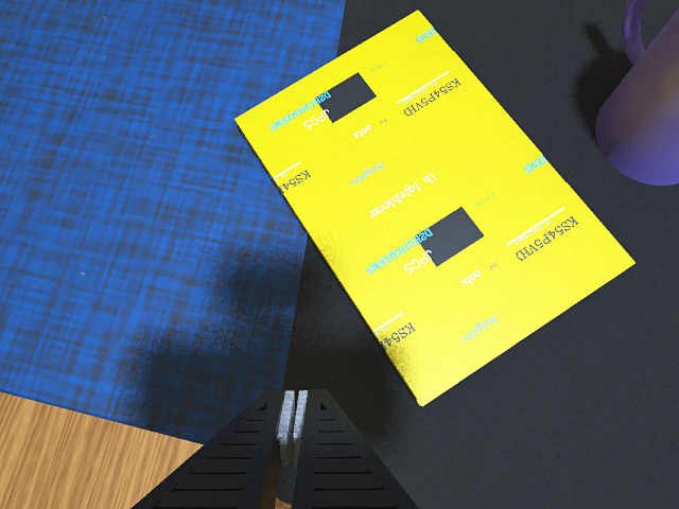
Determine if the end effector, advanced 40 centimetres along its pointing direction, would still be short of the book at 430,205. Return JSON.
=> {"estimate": false}
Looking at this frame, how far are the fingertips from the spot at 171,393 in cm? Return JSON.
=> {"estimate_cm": 21.7}
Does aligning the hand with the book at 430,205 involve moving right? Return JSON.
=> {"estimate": true}
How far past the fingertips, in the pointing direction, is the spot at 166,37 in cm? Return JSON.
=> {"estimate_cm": 30.8}
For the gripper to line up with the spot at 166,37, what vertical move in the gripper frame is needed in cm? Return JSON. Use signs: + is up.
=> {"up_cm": 10.0}
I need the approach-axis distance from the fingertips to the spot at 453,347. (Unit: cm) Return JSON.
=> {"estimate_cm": 15.3}
